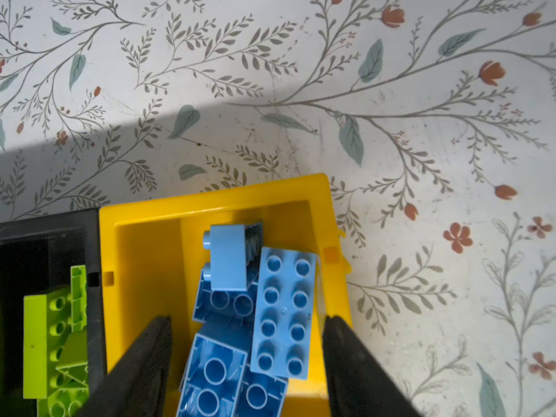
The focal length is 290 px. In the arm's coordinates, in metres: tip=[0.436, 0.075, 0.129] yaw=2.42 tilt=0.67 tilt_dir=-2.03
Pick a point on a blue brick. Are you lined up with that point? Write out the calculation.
Blue brick: pixel (287, 267)
Where the gripper would land if lowered straight down: (276, 287)
Error right in the image ≈ 0.006 m
Error up in the image ≈ 0.010 m
Image right, in the arm's axes = (cos(yaw), sin(yaw)) = (cos(2.42), sin(2.42)) = (-0.751, 0.661)
Image up, in the arm's axes = (-sin(yaw), cos(yaw)) = (-0.661, -0.751)
Move = error right × image right + error up × image up = 0.006 × (-0.751, 0.661) + 0.010 × (-0.661, -0.751) = (-0.011, -0.004) m
Target = tip + move = (0.436, 0.075) + (-0.011, -0.004) = (0.425, 0.071) m
Length of the move = √((-0.011)² + (-0.004)²) = 0.012 m
Lined up (within 0.02 m)? 0.012 < 0.02, so yes
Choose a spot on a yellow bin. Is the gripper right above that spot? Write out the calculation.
Yellow bin: pixel (155, 256)
Where the gripper would land if lowered straight down: (276, 287)
Error right in the image ≈ -0.076 m
Error up in the image ≈ 0.014 m
Image right, in the arm's axes = (cos(yaw), sin(yaw)) = (cos(2.42), sin(2.42)) = (-0.751, 0.661)
Image up, in the arm's axes = (-sin(yaw), cos(yaw)) = (-0.661, -0.751)
Move = error right × image right + error up × image up = -0.076 × (-0.751, 0.661) + 0.014 × (-0.661, -0.751) = (0.048, -0.061) m
Target = tip + move = (0.436, 0.075) + (0.048, -0.061) = (0.484, 0.014) m
Length of the move = √(0.048² + (-0.061)²) = 0.078 m
Lined up (within 0.02 m)? 0.078 ≥ 0.02, so no
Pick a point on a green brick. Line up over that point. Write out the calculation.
Green brick: pixel (46, 308)
Where the gripper would land if lowered straight down: (276, 287)
Error right in the image ≈ -0.164 m
Error up in the image ≈ -0.023 m
Image right, in the arm's axes = (cos(yaw), sin(yaw)) = (cos(2.42), sin(2.42)) = (-0.751, 0.661)
Image up, in the arm's axes = (-sin(yaw), cos(yaw)) = (-0.661, -0.751)
Move = error right × image right + error up × image up = -0.164 × (-0.751, 0.661) + (-0.023) × (-0.661, -0.751) = (0.138, -0.091) m
Target = tip + move = (0.436, 0.075) + (0.138, -0.091) = (0.574, -0.016) m
Length of the move = √(0.138² + (-0.091)²) = 0.165 m
Lined up before the move (within 0.02 m)? 0.165 ≥ 0.02, so no
